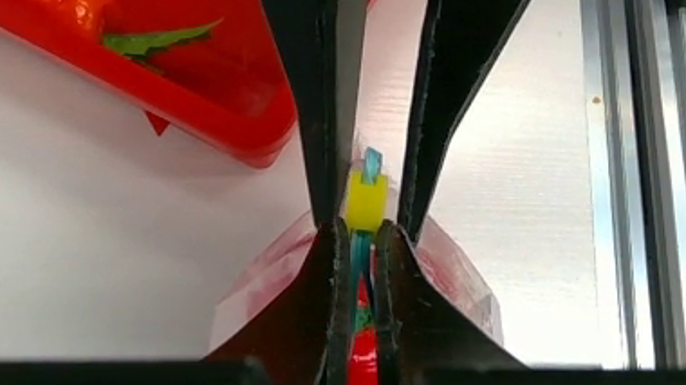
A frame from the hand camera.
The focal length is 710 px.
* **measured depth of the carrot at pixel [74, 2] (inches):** 13.9
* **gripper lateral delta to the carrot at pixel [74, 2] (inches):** 6.0 to the left
